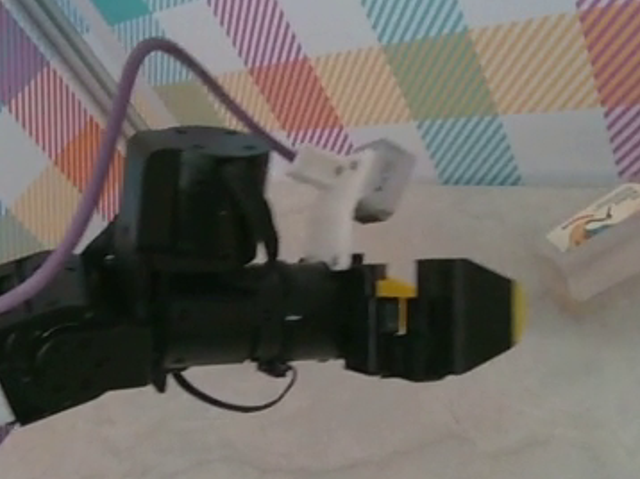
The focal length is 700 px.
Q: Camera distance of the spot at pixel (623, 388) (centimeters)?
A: Estimated at 49.8 centimeters.
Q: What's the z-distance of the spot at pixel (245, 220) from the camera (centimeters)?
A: I'd estimate 34.0 centimeters.
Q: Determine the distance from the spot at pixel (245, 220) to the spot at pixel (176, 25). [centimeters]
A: Roughly 50.6 centimeters.
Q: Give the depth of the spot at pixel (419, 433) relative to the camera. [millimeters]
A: It's about 542 millimeters away.
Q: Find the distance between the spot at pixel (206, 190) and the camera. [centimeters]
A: Approximately 32.8 centimeters.
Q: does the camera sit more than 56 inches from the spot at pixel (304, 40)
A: Nope.
